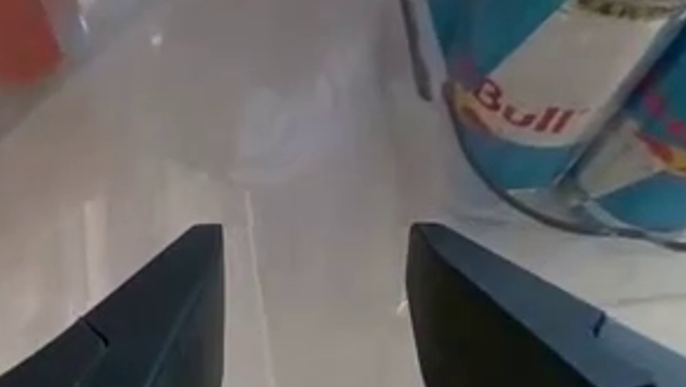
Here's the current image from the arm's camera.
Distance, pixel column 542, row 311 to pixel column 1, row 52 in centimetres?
about 24.2 centimeters
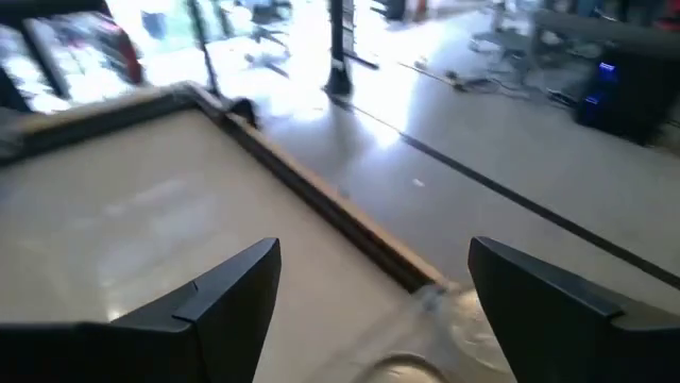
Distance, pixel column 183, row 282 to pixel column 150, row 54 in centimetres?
about 330.8 centimeters
